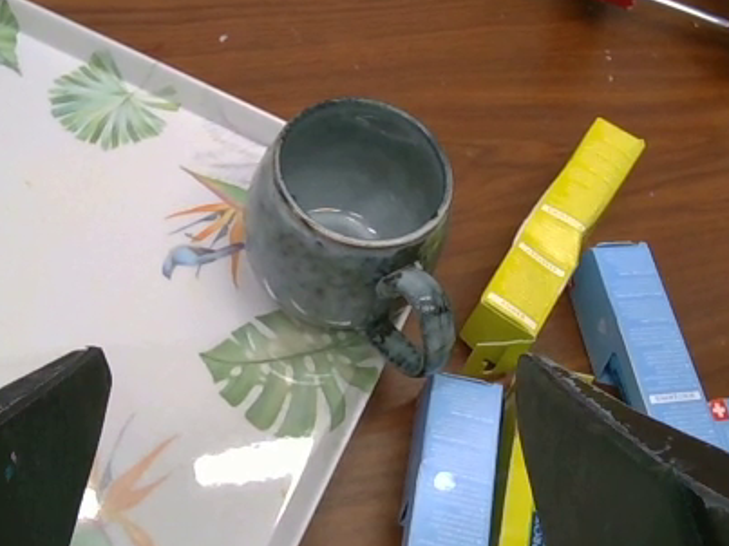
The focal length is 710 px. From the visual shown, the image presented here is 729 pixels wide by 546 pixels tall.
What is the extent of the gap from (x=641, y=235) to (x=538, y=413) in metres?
0.328

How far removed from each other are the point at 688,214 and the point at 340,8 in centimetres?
26.6

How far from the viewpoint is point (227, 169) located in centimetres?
39.4

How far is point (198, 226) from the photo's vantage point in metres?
0.373

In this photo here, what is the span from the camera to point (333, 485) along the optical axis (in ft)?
1.074

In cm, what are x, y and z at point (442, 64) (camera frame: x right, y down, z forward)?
(5.2, -14.0, 47.0)

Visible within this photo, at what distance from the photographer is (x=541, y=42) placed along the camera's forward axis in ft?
1.631

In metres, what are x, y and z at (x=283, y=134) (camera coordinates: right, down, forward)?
(-0.035, -0.059, 0.301)

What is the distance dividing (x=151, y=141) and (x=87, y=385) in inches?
11.18

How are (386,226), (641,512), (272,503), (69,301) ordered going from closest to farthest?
1. (641,512)
2. (272,503)
3. (69,301)
4. (386,226)

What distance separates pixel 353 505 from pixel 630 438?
245 mm

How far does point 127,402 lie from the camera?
0.324 metres

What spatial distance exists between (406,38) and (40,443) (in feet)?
1.364

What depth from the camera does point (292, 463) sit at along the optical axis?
0.325 m

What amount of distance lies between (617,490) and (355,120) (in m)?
0.256

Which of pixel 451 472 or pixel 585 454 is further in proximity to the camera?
pixel 451 472

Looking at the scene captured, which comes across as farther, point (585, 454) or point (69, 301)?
point (69, 301)

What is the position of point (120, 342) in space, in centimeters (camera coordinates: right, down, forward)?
(-11.7, 3.3, 33.7)

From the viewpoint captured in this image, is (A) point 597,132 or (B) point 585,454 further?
(A) point 597,132

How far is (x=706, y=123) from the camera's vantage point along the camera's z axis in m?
0.485

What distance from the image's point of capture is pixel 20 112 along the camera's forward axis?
38.9 cm

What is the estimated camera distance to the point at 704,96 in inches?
19.62

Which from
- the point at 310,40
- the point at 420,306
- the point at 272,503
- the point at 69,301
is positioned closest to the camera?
the point at 420,306
